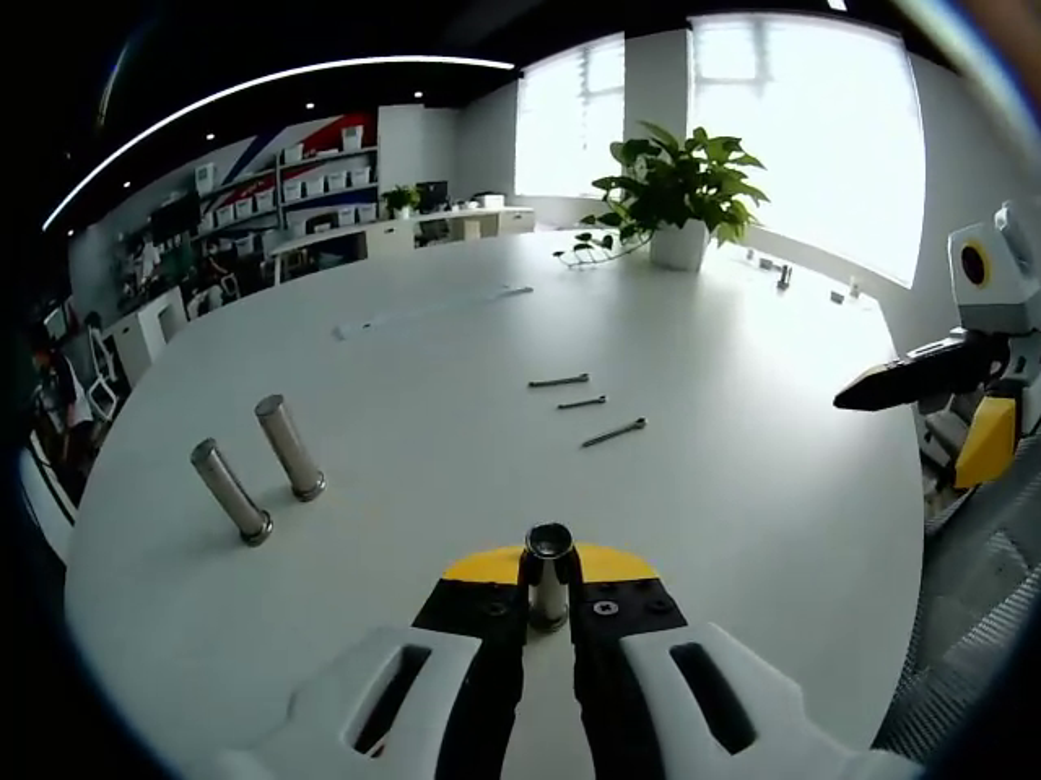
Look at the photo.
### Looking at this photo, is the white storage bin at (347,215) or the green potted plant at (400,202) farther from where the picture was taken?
The white storage bin.

